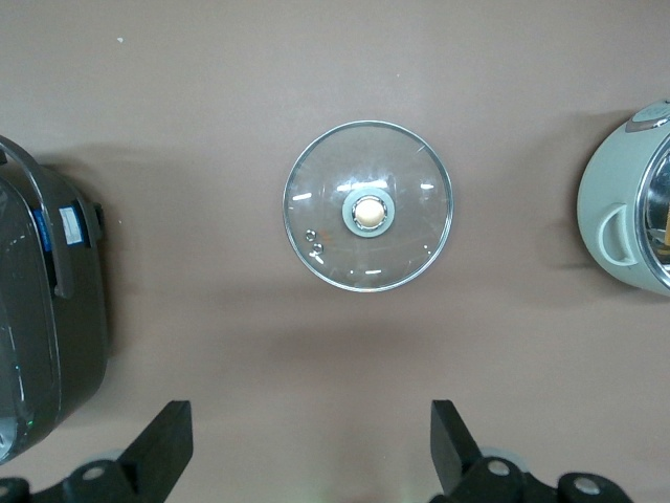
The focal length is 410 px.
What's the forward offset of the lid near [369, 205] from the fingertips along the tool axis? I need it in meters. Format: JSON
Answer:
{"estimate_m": 0.372}
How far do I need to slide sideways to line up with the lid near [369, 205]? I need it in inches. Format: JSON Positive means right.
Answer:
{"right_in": 1.9}
